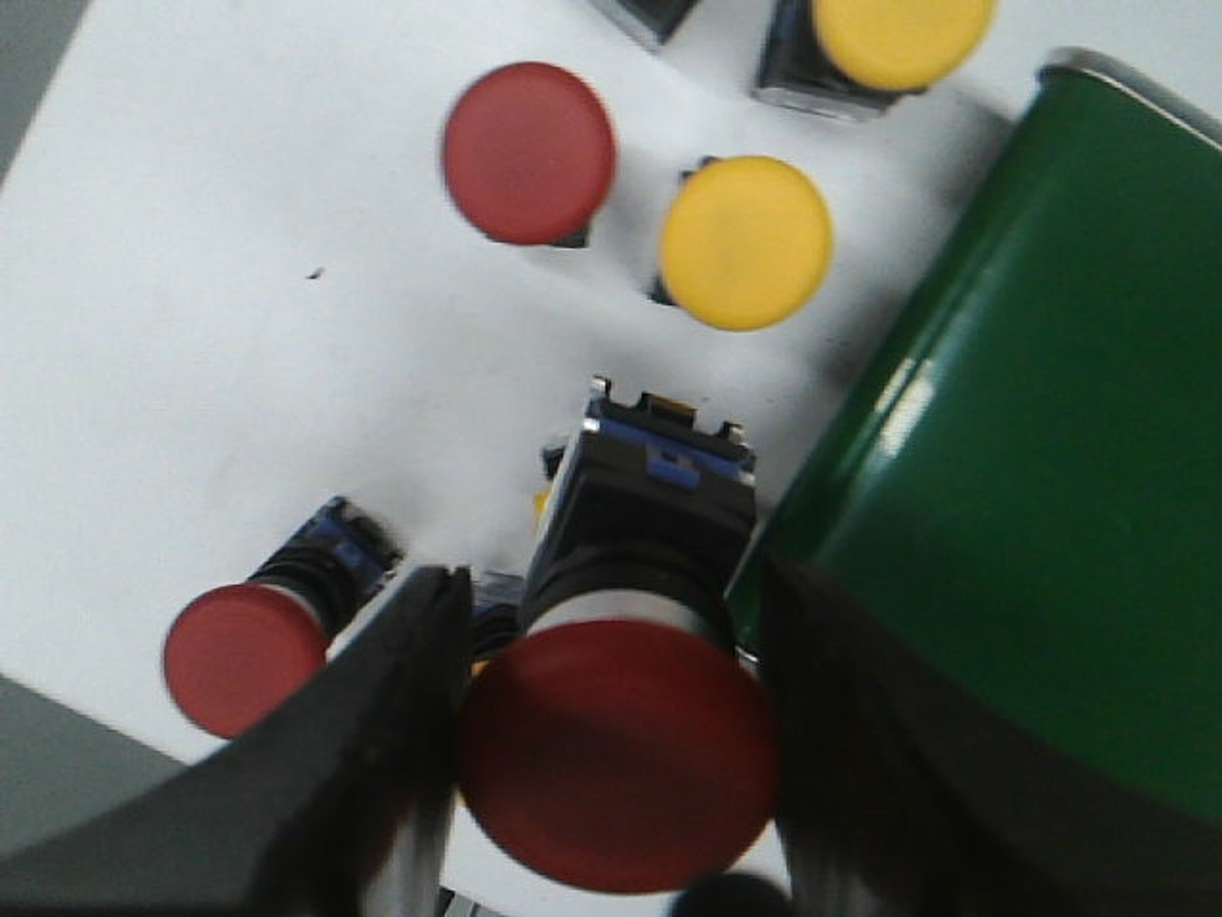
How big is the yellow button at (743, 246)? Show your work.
Actual size ≈ 3.8 cm
Edges: (706, 322), (785, 165)
Size in the image = sqrt((785 - 706)^2 + (322 - 165)^2) = 176 px
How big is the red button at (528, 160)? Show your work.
Actual size ≈ 3.7 cm
Edges: (528, 63), (528, 243)
Size in the image = 243 - 63 = 180 px
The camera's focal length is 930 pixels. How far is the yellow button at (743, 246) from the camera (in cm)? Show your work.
Depth = focal length * actual size / size in the image = 930 * 3.8 / 176 = 20.1 cm
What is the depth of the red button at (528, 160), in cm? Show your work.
Depth = focal length * actual size / size in the image = 930 * 3.7 / 180 = 19.1 cm
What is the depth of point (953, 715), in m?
0.083
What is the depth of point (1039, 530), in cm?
22.4
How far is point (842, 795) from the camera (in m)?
0.093
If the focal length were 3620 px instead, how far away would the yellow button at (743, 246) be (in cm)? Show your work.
Depth = focal length * actual size / size in the image = 3620 * 3.8 / 176 = 78.2 cm
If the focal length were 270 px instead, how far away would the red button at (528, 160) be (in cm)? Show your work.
Depth = focal length * actual size / size in the image = 270 * 3.7 / 180 = 5.5 cm
